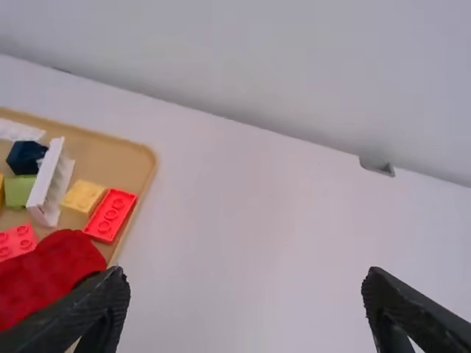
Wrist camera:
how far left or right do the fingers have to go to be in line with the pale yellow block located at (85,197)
left 17.2 cm

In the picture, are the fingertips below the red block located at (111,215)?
yes

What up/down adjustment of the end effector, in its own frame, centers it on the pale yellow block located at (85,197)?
down 8.2 cm

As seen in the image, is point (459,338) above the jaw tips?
no

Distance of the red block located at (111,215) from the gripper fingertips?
26.4 cm

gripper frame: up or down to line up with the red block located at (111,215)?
down

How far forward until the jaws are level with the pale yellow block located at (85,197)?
20.1 cm

